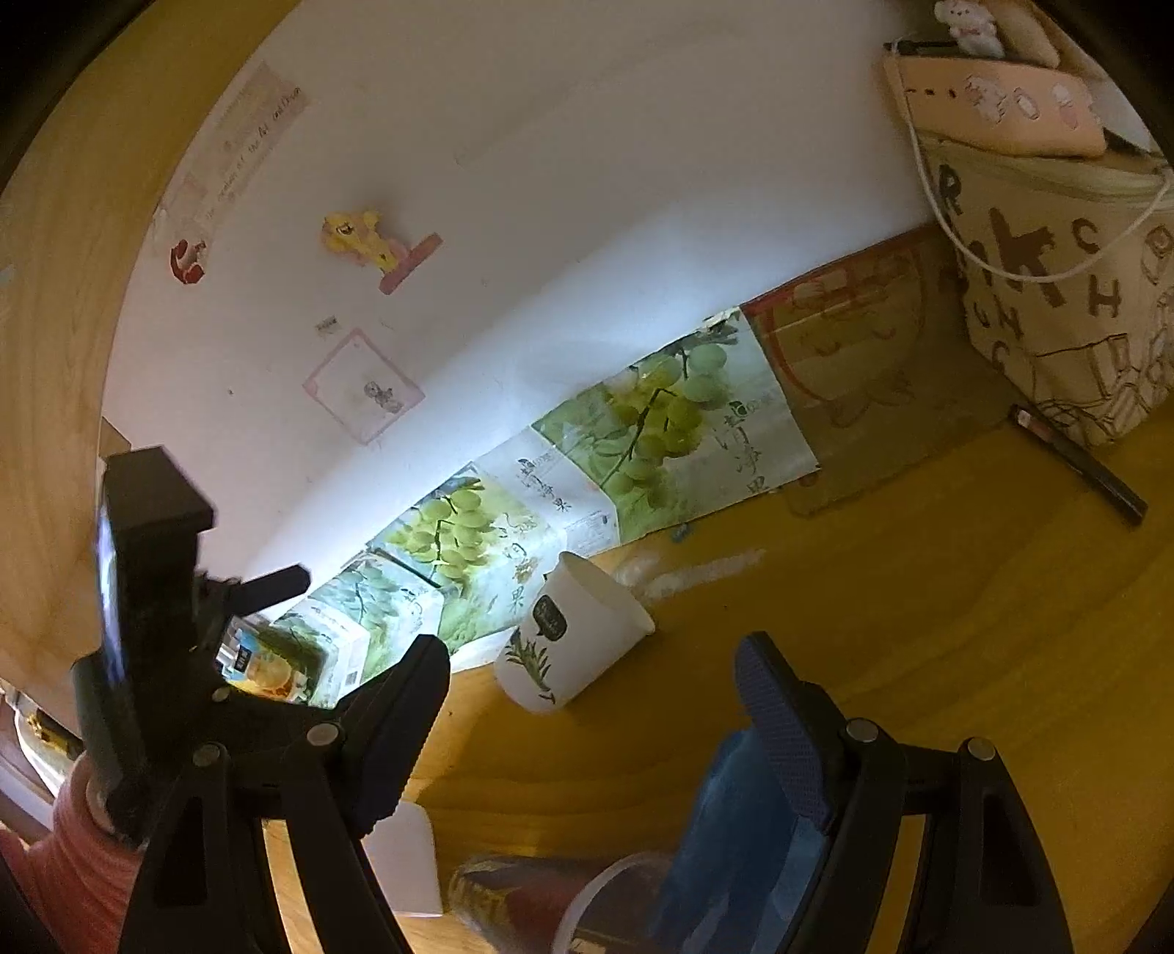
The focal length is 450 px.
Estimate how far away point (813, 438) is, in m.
0.28
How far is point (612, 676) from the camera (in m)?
0.28
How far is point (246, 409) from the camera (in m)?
0.28
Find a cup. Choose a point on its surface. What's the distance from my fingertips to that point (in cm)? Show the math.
Where the fingertips would meet: pixel (598, 643), depth ~ 12.9 cm
Cup: pixel (585, 621), depth ~ 23.9 cm
Ahead = object depth - fingertip depth = 23.9 - 12.9 = 11.0 cm
Right of the fingertips ~ -0.6 cm
Down from the fingertips ~ 1.9 cm
Straight-line distance = sqrt(ahead**2 + right**2 + down**2) = sqrt(11.0**2 + (-0.6)**2 + 1.9**2) = 11.2 cm
